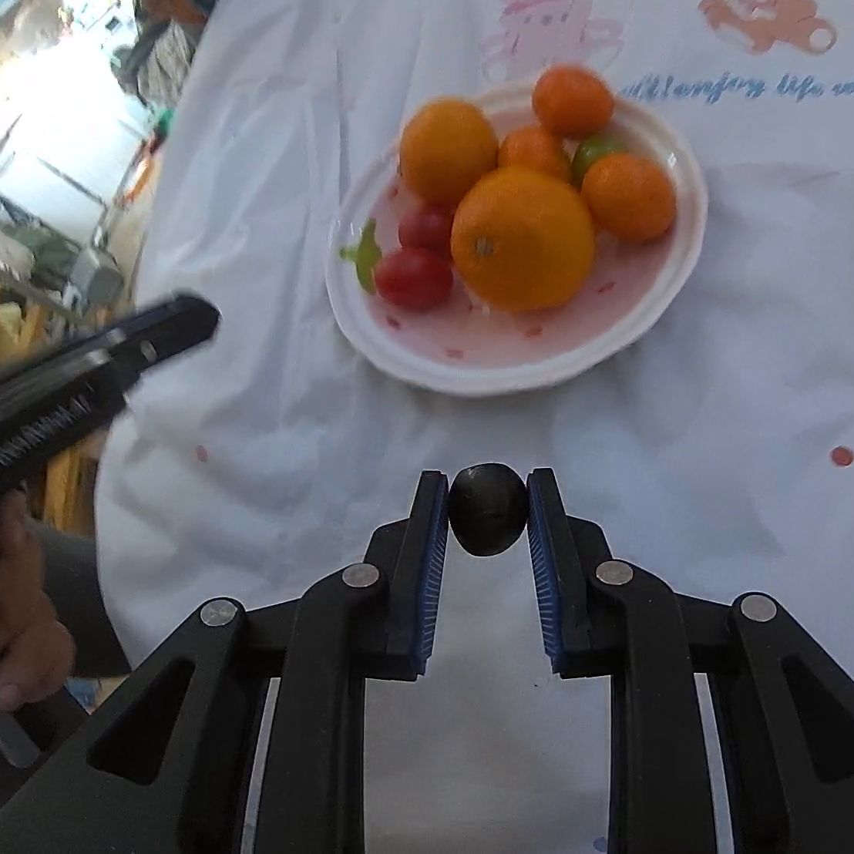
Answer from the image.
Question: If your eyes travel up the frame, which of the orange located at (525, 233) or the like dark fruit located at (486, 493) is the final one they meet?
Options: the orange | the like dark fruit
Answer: the orange

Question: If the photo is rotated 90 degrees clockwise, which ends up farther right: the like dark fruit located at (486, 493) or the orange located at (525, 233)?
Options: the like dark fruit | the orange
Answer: the orange

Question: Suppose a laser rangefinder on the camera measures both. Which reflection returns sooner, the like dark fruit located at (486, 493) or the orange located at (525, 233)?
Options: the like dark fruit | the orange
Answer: the like dark fruit

